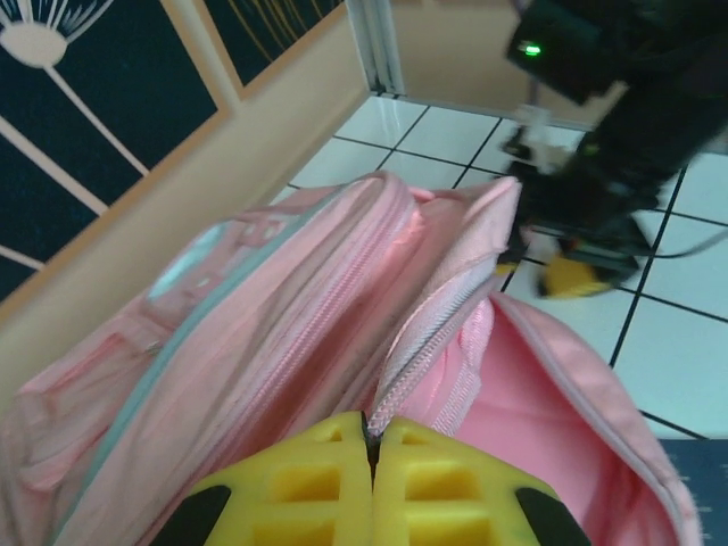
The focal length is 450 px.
[INFO] the point at (374, 501)/the point at (539, 302) farther from lens: the point at (539, 302)
[INFO] Euclidean the point at (539, 302)–the point at (16, 386): 469 millimeters
[INFO] distance from the point at (248, 46) to the point at (374, 501): 535 millimeters
